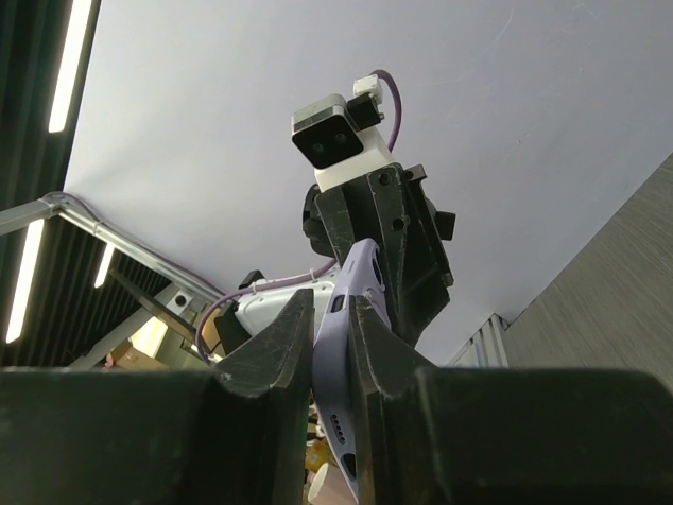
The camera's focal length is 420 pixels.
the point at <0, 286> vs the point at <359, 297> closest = point at <359, 297>
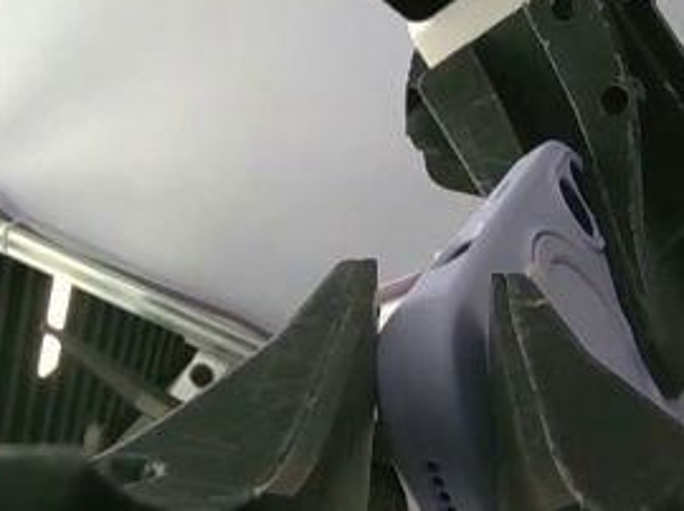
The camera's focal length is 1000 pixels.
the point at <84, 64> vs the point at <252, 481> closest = point at <252, 481>
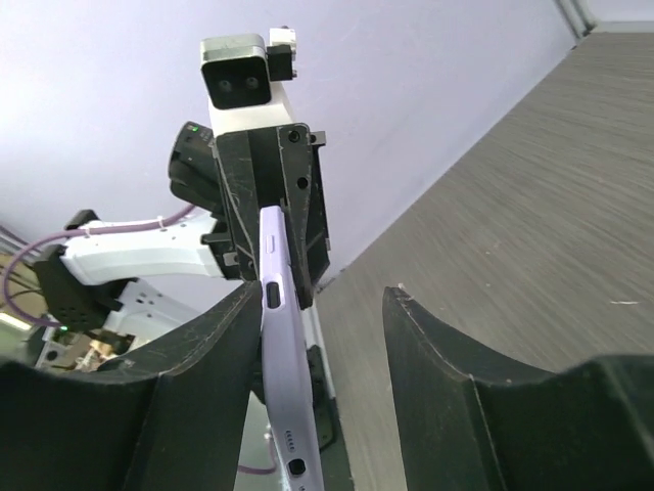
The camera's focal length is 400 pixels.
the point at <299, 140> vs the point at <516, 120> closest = point at <299, 140>
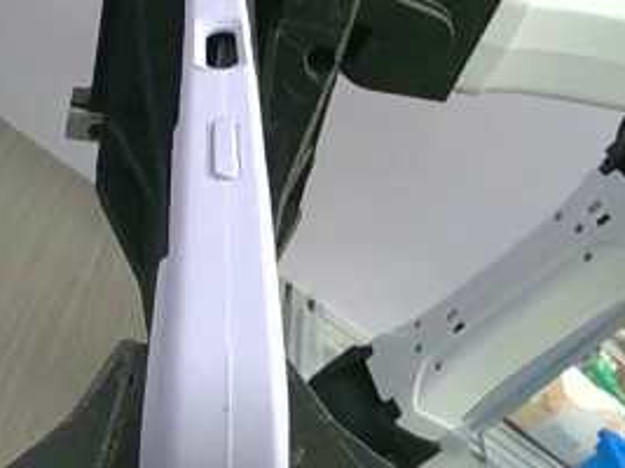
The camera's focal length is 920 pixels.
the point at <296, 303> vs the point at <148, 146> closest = point at <148, 146>
